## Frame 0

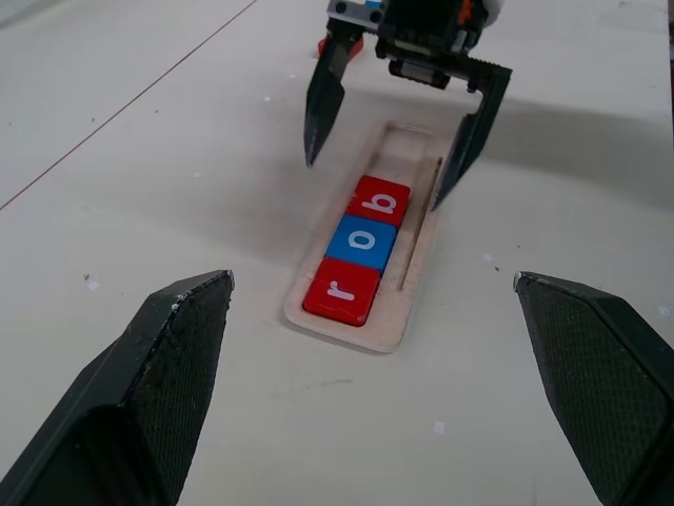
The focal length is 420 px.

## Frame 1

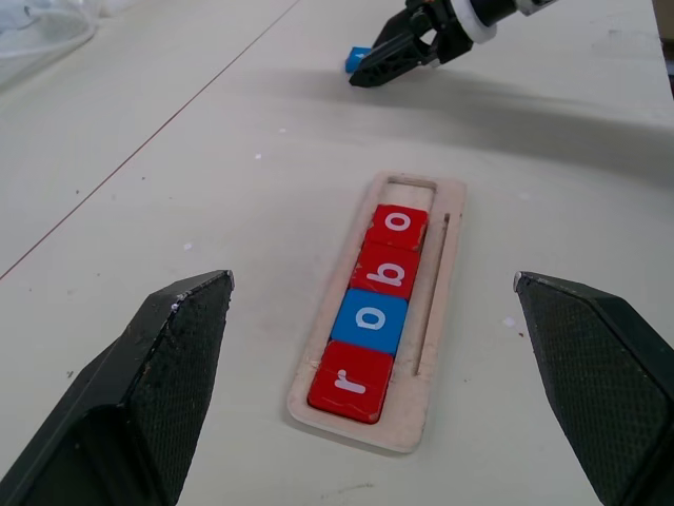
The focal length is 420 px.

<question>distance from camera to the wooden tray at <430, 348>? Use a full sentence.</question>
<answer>The depth at the wooden tray at <430, 348> is 188 mm.</answer>
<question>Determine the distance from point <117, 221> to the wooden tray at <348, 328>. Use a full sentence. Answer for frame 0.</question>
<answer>The distance separating point <117, 221> and the wooden tray at <348, 328> is roughly 144 mm.</answer>
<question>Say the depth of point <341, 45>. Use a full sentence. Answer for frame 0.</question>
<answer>The depth of point <341, 45> is 229 mm.</answer>
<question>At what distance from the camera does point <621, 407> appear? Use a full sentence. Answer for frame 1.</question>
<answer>The camera is separated from point <621, 407> by 64 mm.</answer>
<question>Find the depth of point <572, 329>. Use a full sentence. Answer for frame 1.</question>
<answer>From where the picture was taken, point <572, 329> is about 78 mm away.</answer>
